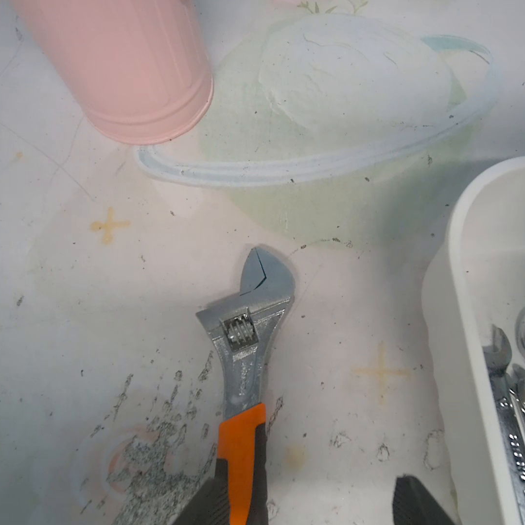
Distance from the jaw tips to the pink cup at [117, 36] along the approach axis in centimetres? 13.9 cm
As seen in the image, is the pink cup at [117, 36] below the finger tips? no
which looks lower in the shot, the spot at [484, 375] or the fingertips the fingertips
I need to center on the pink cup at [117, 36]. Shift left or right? left
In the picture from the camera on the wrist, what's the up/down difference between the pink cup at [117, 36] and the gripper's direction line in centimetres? up: 12.3 cm
